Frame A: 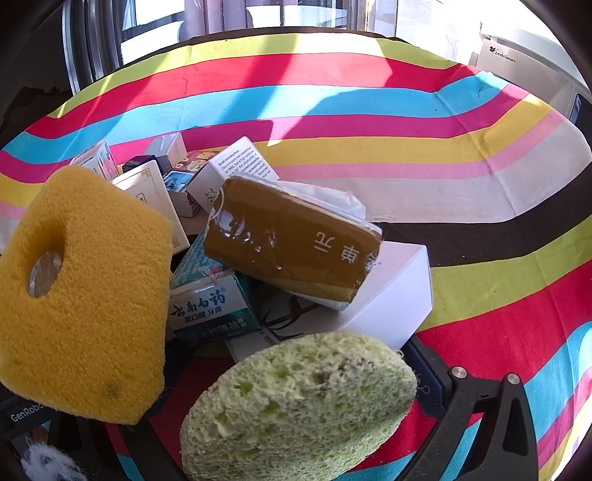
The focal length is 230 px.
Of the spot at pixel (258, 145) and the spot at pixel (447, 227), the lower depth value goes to the spot at pixel (447, 227).
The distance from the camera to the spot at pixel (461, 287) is 13.7 cm.
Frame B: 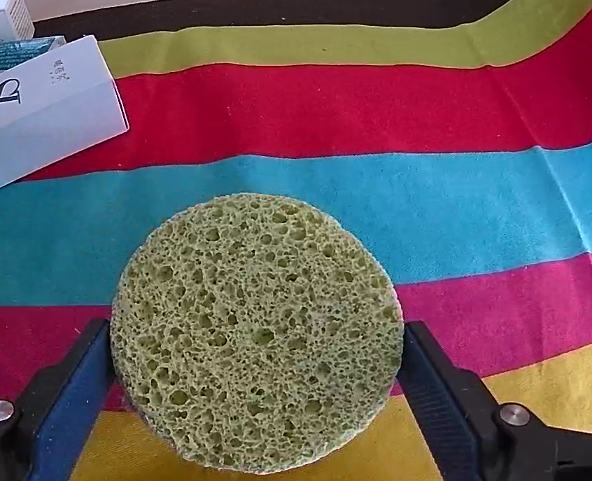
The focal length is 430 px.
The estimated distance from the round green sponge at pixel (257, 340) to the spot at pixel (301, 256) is 2.6 cm.
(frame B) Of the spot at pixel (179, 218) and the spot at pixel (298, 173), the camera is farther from the spot at pixel (298, 173).
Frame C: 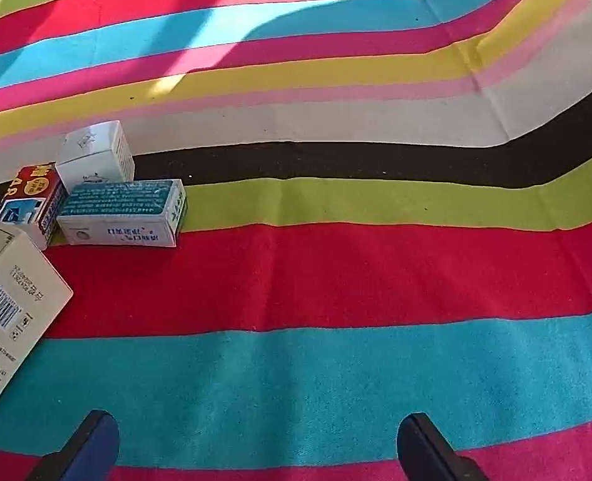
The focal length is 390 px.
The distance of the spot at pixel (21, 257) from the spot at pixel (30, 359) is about 5.9 cm.
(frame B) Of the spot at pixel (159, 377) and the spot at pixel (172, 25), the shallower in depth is the spot at pixel (159, 377).
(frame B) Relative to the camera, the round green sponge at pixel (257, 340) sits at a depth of 10.6 cm.
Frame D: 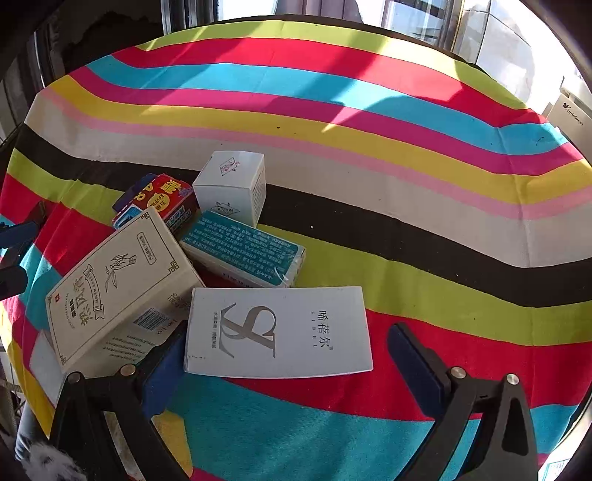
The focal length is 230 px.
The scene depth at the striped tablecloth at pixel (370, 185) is 19.8 cm.
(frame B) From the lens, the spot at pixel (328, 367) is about 10.5 cm away.
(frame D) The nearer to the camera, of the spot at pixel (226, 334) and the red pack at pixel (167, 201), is the spot at pixel (226, 334).
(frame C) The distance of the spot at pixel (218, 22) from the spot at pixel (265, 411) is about 39.1 cm.
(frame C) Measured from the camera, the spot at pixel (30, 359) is 15.9 cm away.
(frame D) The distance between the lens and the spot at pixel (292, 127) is 24.2 cm.
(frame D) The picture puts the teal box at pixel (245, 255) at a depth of 12.3 cm.
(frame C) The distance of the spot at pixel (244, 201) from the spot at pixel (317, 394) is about 12.5 cm.
